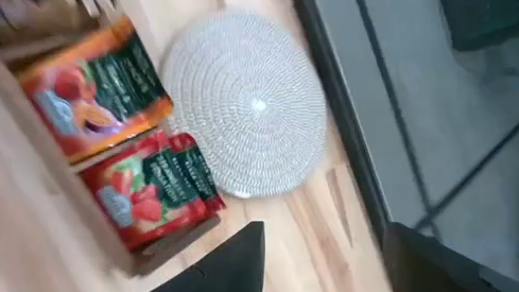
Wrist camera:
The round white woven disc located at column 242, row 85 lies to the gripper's left.
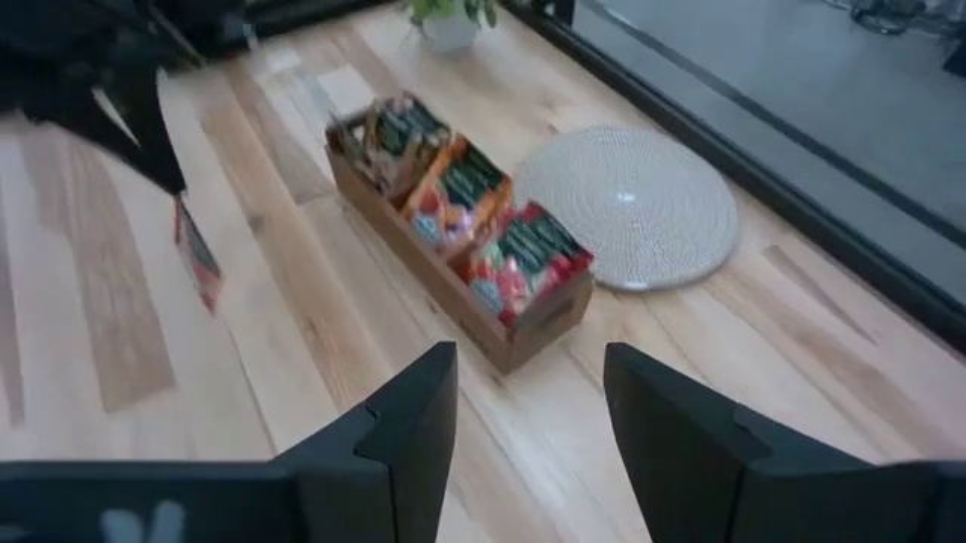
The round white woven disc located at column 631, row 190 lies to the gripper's right.
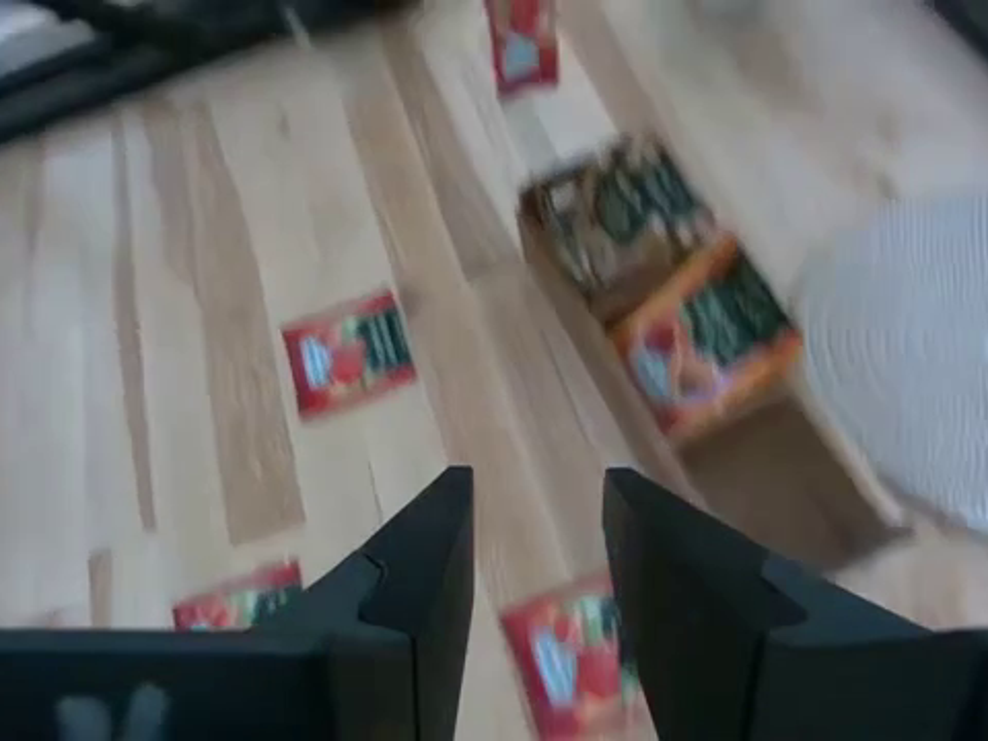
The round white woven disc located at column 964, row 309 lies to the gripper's right.
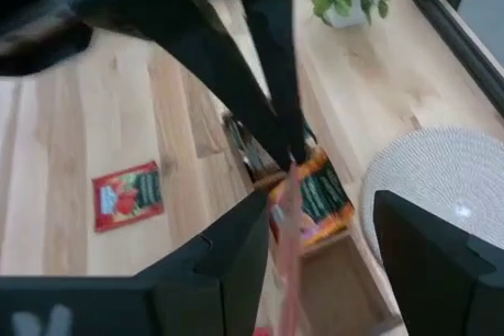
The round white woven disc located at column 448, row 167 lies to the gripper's right.
